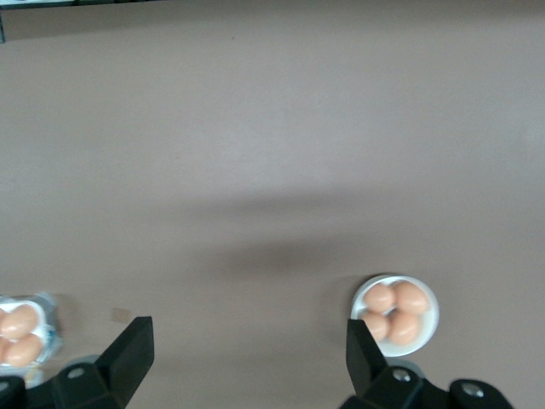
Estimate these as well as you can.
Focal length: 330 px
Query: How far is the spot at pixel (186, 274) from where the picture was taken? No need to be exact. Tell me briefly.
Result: Estimated at 20 inches.
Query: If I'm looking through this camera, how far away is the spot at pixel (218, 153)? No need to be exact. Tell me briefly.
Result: Depth: 19 inches.
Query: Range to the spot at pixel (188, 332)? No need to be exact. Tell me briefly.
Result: 20 inches from the camera.
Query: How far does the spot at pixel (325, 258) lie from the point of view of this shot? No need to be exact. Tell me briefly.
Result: Somewhere near 20 inches.
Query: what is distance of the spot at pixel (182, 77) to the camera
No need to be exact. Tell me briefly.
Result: Estimated at 19 inches.
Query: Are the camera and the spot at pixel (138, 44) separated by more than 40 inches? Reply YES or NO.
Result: NO
